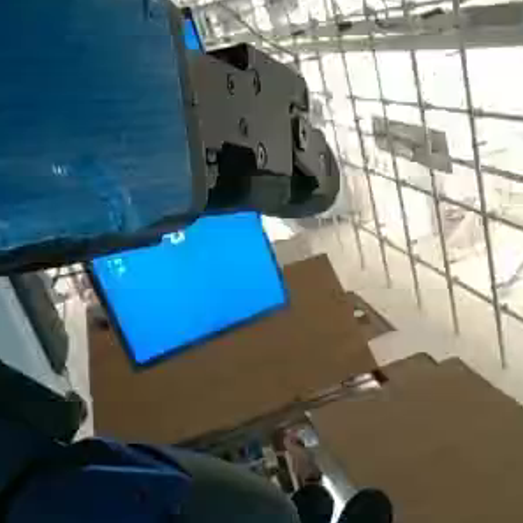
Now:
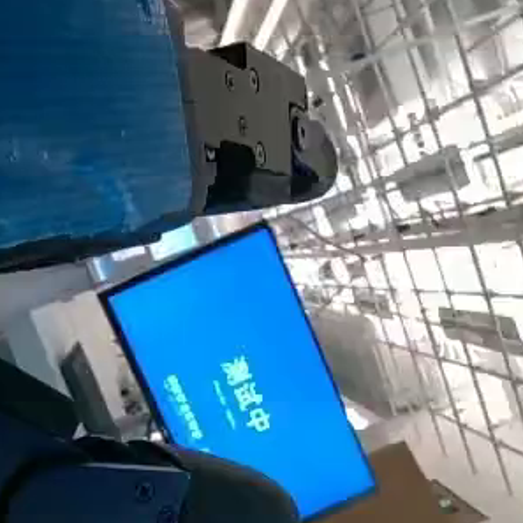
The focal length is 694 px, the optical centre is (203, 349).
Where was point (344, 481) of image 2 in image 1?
[255, 298]
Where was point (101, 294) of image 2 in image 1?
hidden
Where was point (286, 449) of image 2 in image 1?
[200, 264]
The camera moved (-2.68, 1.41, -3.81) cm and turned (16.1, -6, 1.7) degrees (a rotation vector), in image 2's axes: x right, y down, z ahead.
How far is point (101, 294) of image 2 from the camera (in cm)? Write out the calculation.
Same point in image 1: hidden, so can't triangulate
Estimated depth ≈ 131.8 cm
